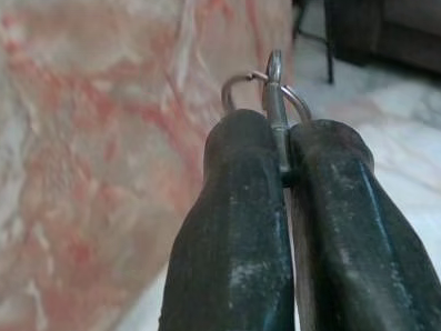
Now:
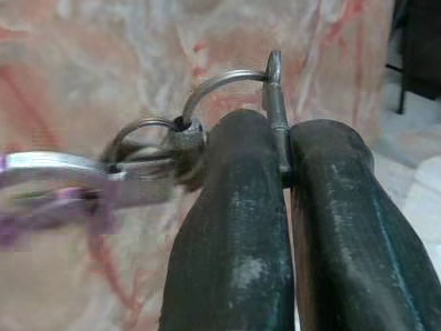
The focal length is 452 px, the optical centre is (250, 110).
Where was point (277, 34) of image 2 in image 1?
[129, 3]
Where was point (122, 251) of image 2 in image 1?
out of view
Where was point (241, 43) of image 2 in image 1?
[75, 14]
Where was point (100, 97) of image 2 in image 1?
out of view
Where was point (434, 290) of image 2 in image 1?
on the gripper
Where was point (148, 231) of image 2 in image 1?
out of view
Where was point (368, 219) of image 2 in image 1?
on the gripper
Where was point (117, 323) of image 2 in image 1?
out of view
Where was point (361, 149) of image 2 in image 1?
on the gripper
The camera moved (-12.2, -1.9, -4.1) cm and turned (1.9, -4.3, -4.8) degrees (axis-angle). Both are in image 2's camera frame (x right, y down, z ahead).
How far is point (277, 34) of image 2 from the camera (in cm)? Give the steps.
Same point in image 1: (129, 3)
Lens distortion: small
Corrected for the turn = (129, 3) rotated by (-1.9, 4.3, 4.8) degrees = (174, 12)
Parallax in x = 174 − 277 = -103 px
Pixels from centre = 174 − 250 = -76 px
Depth = (focal length × move right − pixels from centre × move ahead) ÷ parallax = (452 × (-12.2) − (-76) × (-4.1)) ÷ (-103) = (-5514.4 − 311.6) ÷ (-103) = -5826 ÷ (-103) = 56.6 cm
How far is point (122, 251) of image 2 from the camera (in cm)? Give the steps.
Same point in image 1: out of view, so can't triangulate
Depth by eye ≈ 44.3 cm
